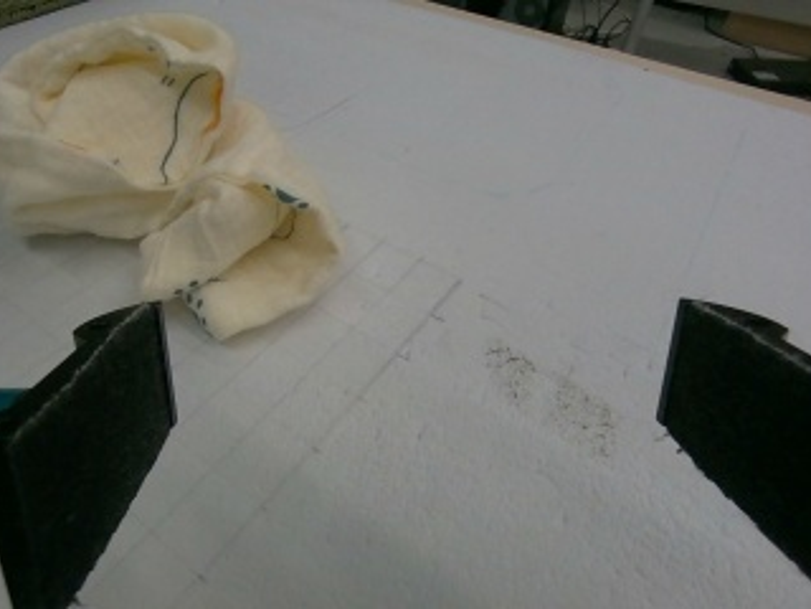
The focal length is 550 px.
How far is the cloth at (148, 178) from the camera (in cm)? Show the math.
Real span ≈ 13.6 cm
Opposite edges: (62, 33), (240, 332)
Apparent span = √((240 − 62)² + (332 − 33)²) = 348 px
Depth = focal length × real span / apparent span = 550 × 13.6 / 348 = 21.5 cm
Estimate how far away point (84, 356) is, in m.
0.07
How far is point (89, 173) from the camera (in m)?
0.21
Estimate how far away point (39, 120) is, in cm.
21.2
